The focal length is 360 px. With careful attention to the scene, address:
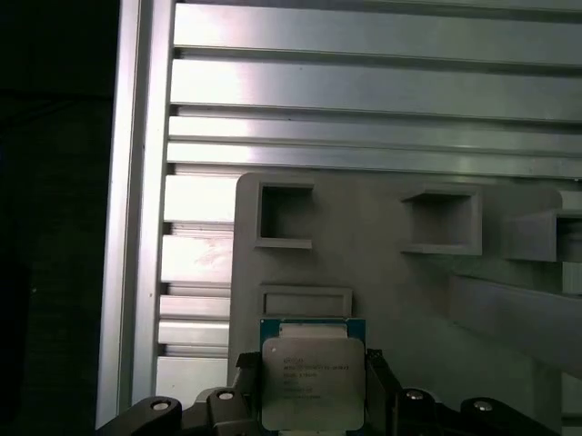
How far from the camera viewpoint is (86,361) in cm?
103.1

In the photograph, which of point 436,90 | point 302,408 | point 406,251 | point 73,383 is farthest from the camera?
point 73,383

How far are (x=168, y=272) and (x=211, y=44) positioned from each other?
15.6cm

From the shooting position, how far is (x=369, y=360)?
0.146 metres

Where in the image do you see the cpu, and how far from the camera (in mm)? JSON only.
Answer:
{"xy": [312, 378], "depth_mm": 146}

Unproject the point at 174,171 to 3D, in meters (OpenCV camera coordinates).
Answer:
(-0.078, -0.034, 0.243)

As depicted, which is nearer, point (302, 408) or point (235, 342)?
point (302, 408)

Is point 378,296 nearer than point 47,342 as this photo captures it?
Yes

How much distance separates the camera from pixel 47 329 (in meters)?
1.035

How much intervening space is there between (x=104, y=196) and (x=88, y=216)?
0.243 ft

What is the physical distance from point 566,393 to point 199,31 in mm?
348

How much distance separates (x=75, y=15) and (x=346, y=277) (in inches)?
49.65

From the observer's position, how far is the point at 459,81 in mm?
247

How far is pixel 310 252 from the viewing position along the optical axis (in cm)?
23.3

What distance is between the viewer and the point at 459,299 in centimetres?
22.4

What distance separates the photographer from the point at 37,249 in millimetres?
1048

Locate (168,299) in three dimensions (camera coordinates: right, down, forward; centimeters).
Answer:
(-7.9, 5.1, 23.7)

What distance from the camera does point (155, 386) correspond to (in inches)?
9.23
